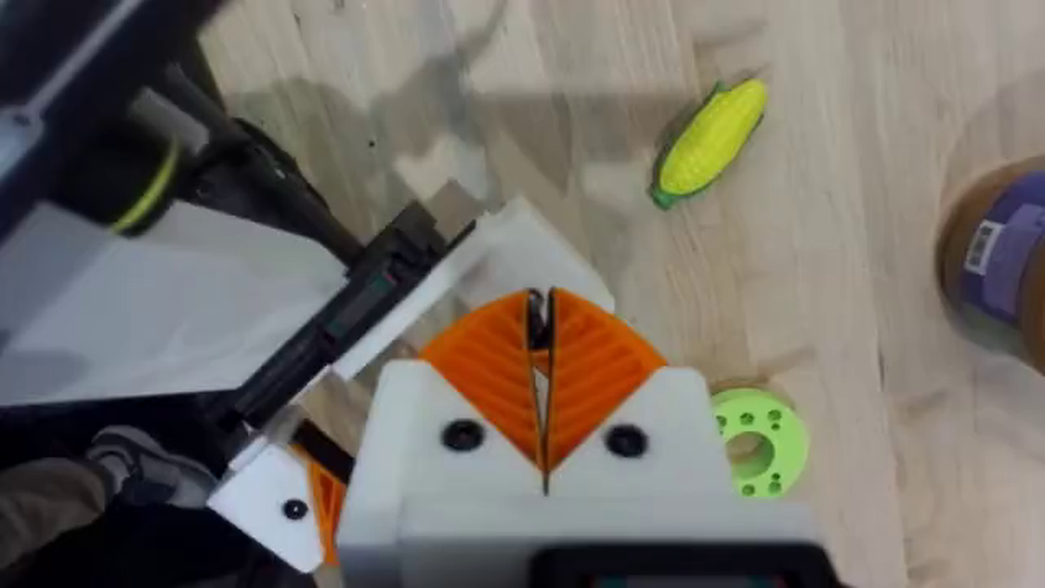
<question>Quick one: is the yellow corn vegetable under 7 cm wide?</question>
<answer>yes</answer>
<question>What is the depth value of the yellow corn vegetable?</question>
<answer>~35.4 cm</answer>
